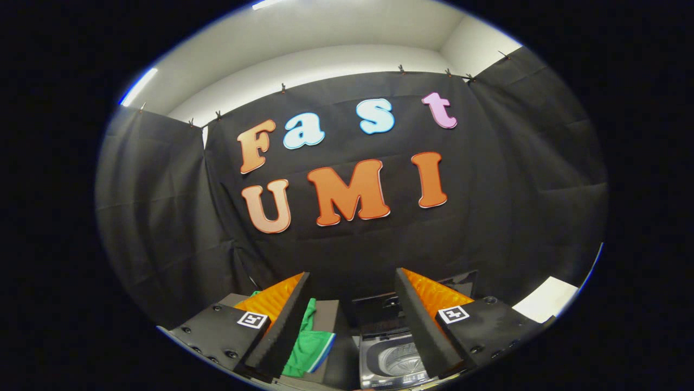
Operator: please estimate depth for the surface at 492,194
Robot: 822 mm.
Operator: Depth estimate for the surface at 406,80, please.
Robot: 858 mm.
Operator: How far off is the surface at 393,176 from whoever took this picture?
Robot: 884 mm.
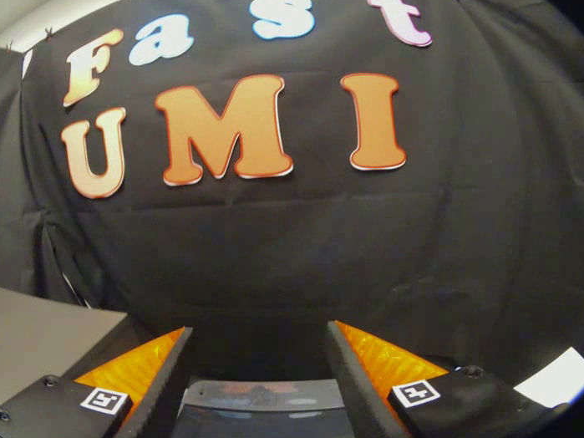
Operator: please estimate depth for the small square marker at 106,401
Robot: 53 mm.
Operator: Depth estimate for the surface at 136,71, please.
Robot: 689 mm.
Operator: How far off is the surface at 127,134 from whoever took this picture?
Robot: 736 mm.
